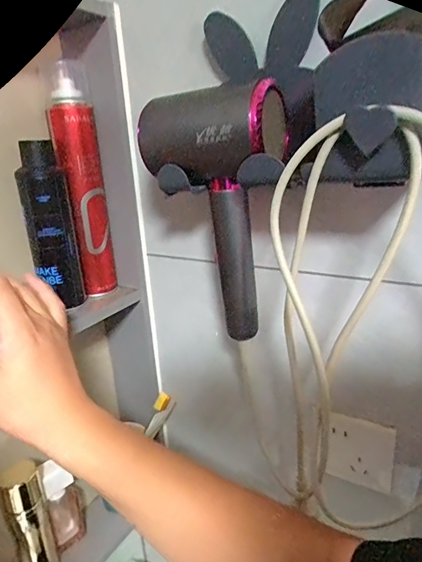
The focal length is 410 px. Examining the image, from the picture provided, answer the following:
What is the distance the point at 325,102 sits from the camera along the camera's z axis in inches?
12.88

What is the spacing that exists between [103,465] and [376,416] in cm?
27.6

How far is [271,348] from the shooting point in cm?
46.3

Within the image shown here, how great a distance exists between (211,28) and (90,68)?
0.154 m

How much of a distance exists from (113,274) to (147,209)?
0.103 meters

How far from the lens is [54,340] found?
1.137 feet

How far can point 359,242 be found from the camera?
1.234ft

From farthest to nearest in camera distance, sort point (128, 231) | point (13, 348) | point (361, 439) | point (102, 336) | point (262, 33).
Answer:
point (102, 336), point (128, 231), point (361, 439), point (262, 33), point (13, 348)

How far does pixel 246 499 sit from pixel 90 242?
1.083 feet

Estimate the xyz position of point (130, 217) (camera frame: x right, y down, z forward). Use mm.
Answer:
(-101, -80, 515)

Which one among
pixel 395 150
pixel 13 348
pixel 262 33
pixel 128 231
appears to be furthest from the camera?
pixel 128 231

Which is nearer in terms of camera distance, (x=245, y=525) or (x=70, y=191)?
(x=245, y=525)

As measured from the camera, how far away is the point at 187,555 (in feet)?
1.093

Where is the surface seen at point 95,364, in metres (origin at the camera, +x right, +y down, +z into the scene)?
(-0.170, 0.123, 0.599)

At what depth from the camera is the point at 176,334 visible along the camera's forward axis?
54.8 cm

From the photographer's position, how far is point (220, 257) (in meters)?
0.403

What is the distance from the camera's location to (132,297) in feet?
1.767

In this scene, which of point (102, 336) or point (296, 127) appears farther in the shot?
point (102, 336)

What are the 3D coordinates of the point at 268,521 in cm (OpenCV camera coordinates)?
(5.0, 20.7, 34.9)

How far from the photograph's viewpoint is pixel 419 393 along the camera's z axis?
1.314 ft

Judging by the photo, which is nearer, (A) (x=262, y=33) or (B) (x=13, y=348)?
(B) (x=13, y=348)

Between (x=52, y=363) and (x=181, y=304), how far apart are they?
21.3 centimetres

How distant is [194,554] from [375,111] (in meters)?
0.357
